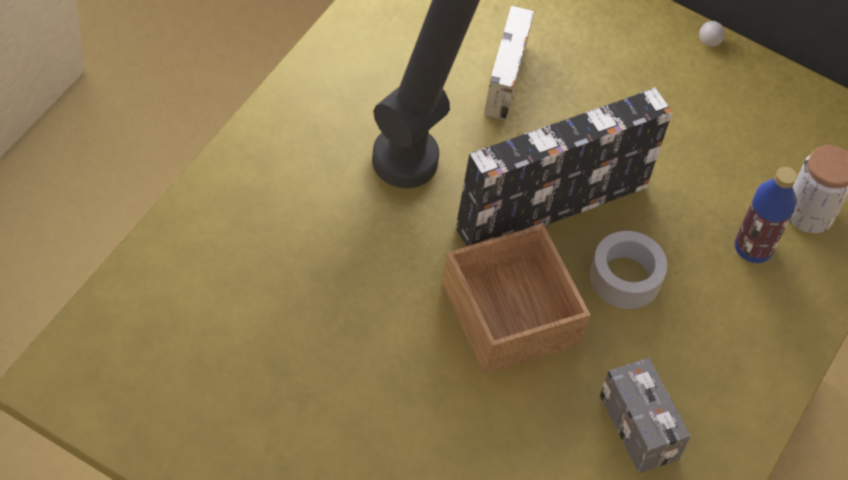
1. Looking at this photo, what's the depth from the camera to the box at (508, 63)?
It's about 2.71 metres away.
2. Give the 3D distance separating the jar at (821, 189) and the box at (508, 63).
Around 0.53 metres, point to point.
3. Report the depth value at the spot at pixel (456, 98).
Roughly 2.78 metres from the viewpoint.
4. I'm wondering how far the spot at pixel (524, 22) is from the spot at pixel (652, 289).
roughly 0.52 metres
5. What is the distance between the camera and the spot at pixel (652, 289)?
About 2.55 metres from the camera.
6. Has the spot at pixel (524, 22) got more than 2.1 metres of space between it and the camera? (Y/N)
Y
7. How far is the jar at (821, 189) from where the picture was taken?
2.59 metres or so.
